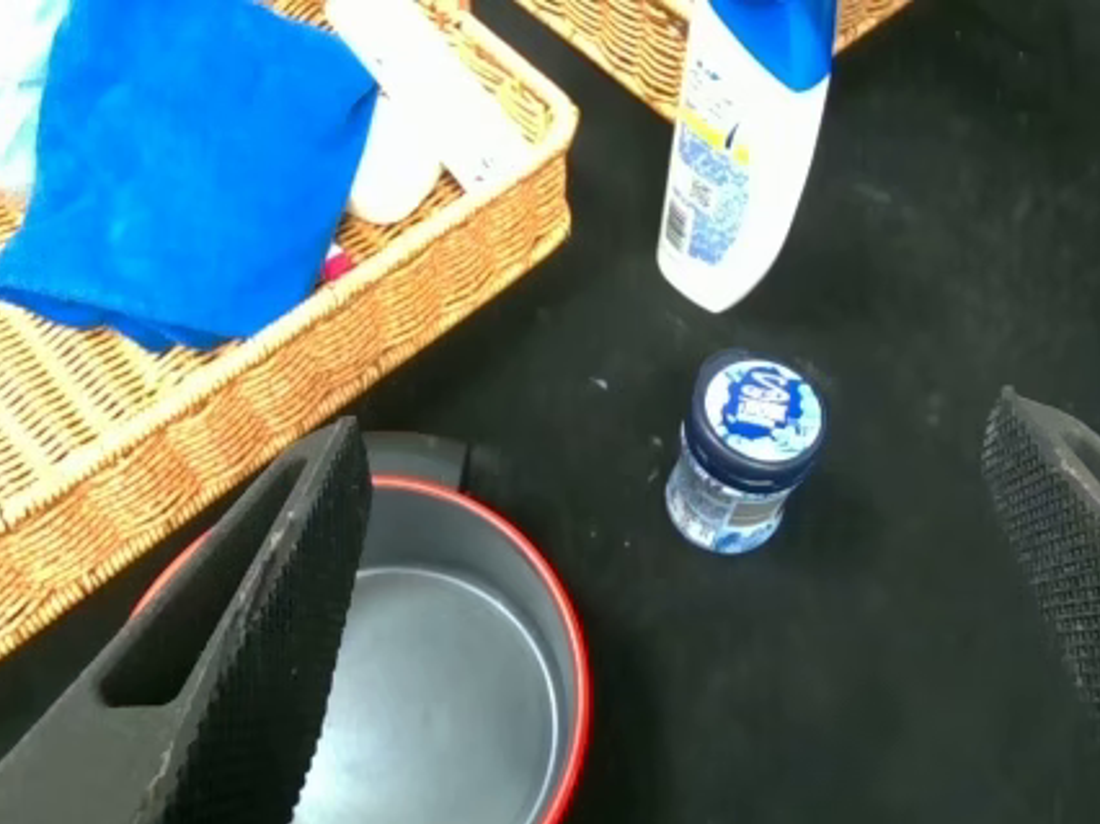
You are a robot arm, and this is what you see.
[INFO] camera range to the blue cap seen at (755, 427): 11.1 inches.
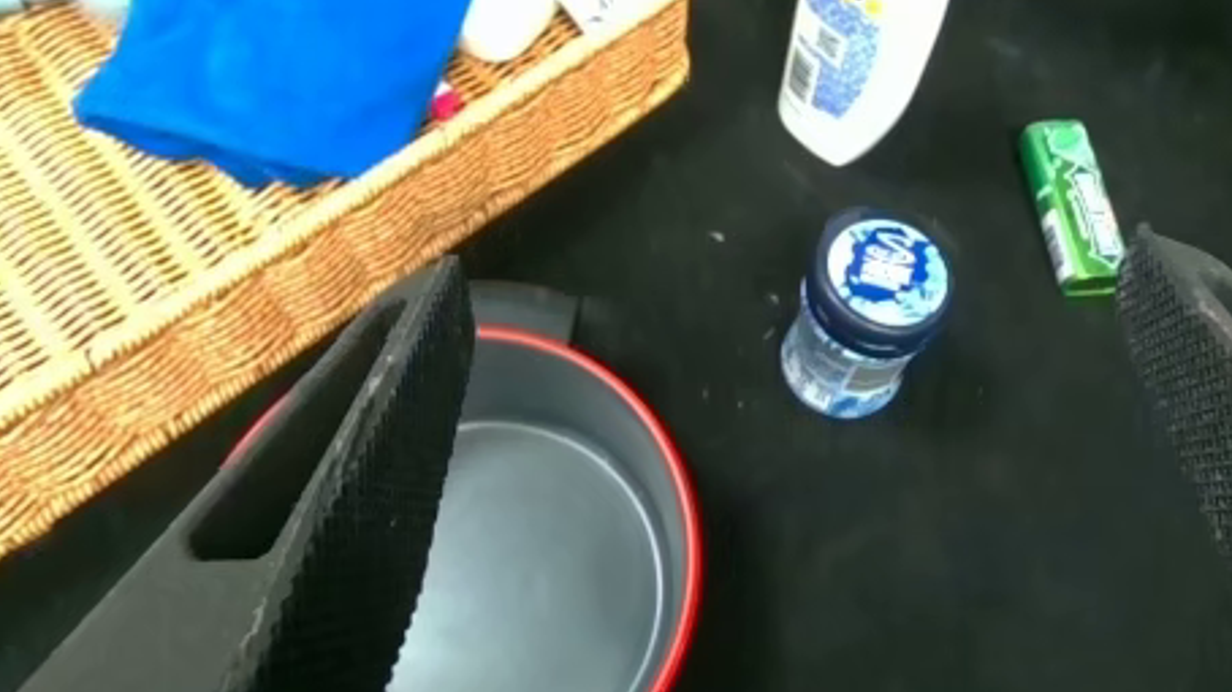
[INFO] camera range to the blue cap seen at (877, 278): 11.2 inches.
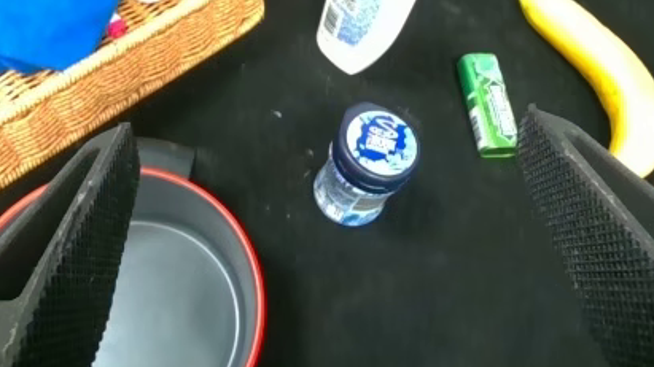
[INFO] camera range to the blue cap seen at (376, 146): 11.1 inches.
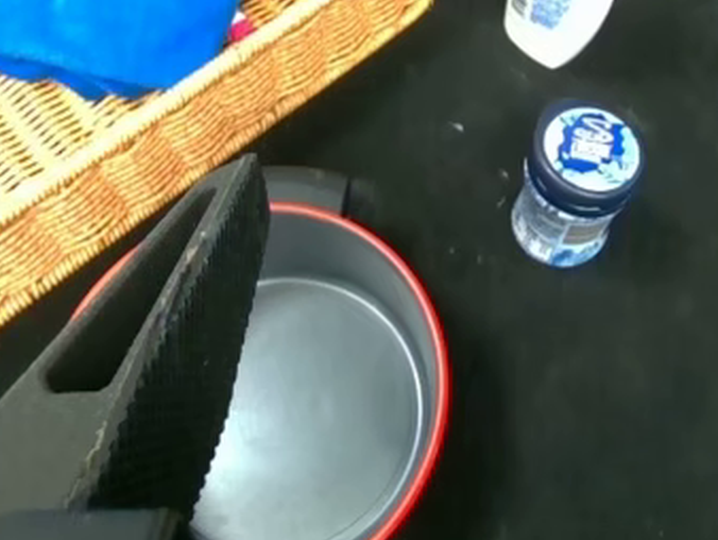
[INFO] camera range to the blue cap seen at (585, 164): 11.0 inches.
